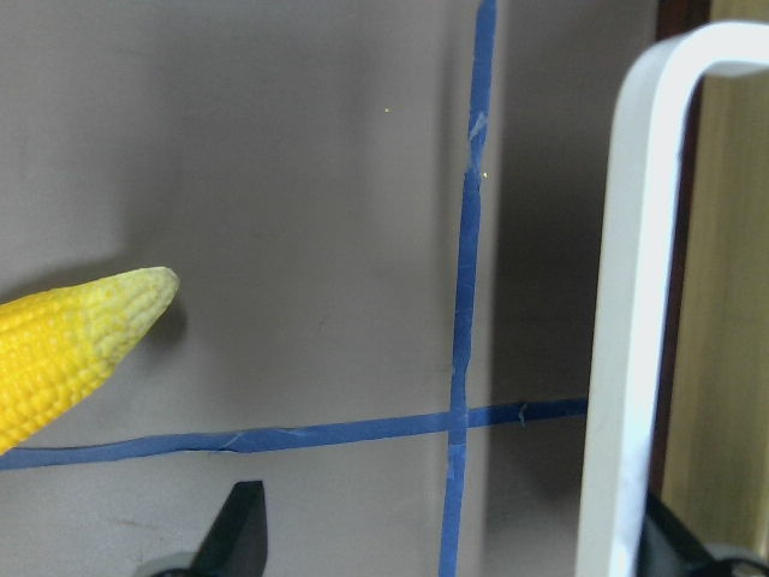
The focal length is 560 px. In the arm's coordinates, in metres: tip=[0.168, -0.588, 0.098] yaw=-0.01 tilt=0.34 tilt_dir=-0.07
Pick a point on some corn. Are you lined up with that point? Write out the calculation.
Corn: at (65, 337)
Going straight down, the gripper lands at: (339, 387)
Gap right in the image ≈ -0.101 m
Gap up in the image ≈ 0.040 m
Image right, in the arm's axes = (cos(yaw), sin(yaw)) = (cos(-0.01), sin(-0.01)) = (1.000, -0.010)
Image up, in the arm's axes = (-sin(yaw), cos(yaw)) = (0.010, 1.000)
Move = gap right × image right + gap up × image up = -0.101 × (1.000, -0.010) + 0.040 × (0.010, 1.000) = (-0.101, 0.041) m
Goal = tip + move = (0.168, -0.588) + (-0.101, 0.041) = (0.067, -0.547) m
Length of the move = √((-0.101)² + 0.041²) = 0.109 m
Lined up (within 0.02 m)? 0.109 ≥ 0.02, so no
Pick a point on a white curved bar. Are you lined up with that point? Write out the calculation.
White curved bar: at (727, 48)
Going straight down, the gripper lands at: (339, 387)
Gap right in the image ≈ 0.074 m
Gap up in the image ≈ 0.120 m
Image right, in the arm's axes = (cos(yaw), sin(yaw)) = (cos(-0.01), sin(-0.01)) = (1.000, -0.010)
Image up, in the arm's axes = (-sin(yaw), cos(yaw)) = (0.010, 1.000)
Move = gap right × image right + gap up × image up = 0.074 × (1.000, -0.010) + 0.120 × (0.010, 1.000) = (0.075, 0.119) m
Goal = tip + move = (0.168, -0.588) + (0.075, 0.119) = (0.243, -0.469) m
Length of the move = √(0.075² + 0.119²) = 0.141 m
Lined up (within 0.02 m)? 0.141 ≥ 0.02, so no
